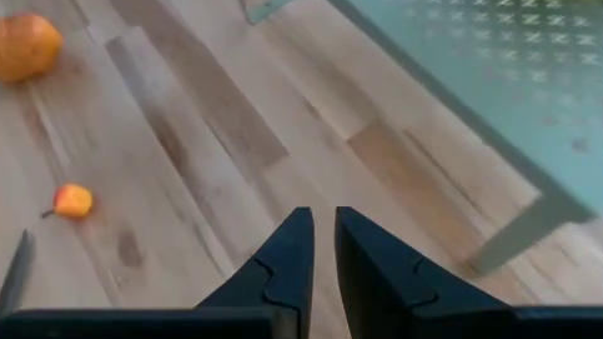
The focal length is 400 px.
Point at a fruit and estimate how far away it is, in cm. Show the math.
Pixel: (11, 50)
Edge pixels: (8, 17), (18, 80)
Apparent size = sqrt((18 - 8)^2 + (80 - 17)^2) = 64 px
Actual size: about 6.0 cm
Depth = focal length * actual size / apparent size = 400 * 6.0 / 64 = 37.5 cm
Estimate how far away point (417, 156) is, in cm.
33.2
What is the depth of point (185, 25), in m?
0.429
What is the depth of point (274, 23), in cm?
41.5
